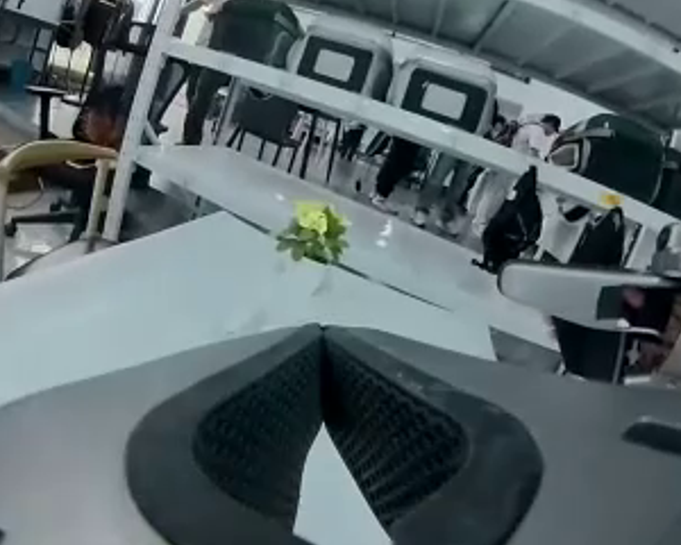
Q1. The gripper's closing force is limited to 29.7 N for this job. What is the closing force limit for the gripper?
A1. 29.7 N

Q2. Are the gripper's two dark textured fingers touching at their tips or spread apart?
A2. The tips of the two fingers are touching.

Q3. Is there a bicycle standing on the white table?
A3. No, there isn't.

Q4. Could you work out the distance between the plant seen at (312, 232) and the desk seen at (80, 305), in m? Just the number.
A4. 0.341

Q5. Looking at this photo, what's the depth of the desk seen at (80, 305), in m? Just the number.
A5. 0.349

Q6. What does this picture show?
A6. A gripper with dark textured fingers faces a white table with a small yellow-green plant on it, with shelving, chairs and people in the room behind.

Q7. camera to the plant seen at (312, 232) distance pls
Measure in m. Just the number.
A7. 0.547

